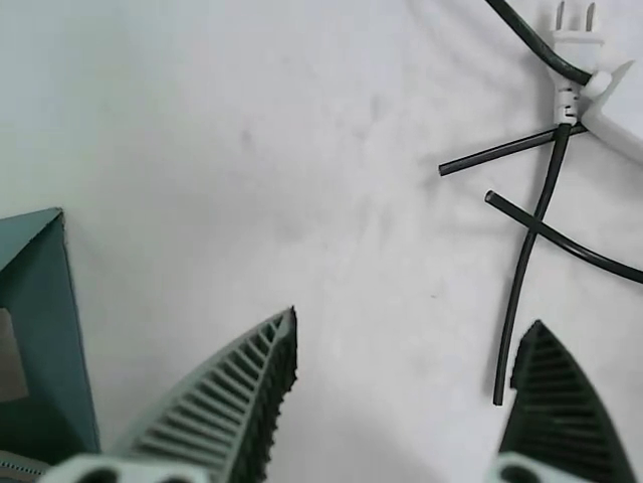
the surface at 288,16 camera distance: 0.199 m
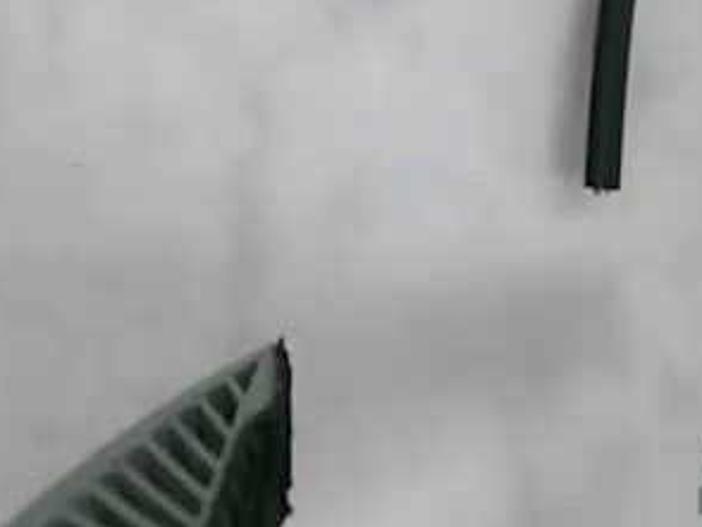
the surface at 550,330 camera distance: 0.132 m
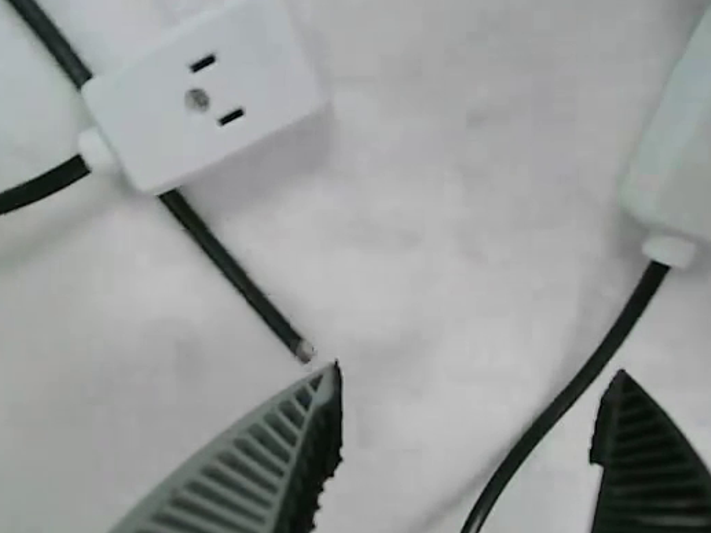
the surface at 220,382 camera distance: 0.176 m
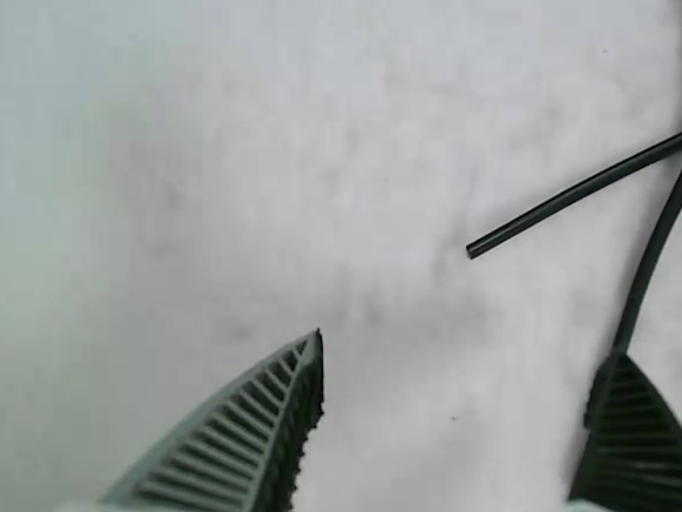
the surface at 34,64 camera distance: 0.173 m
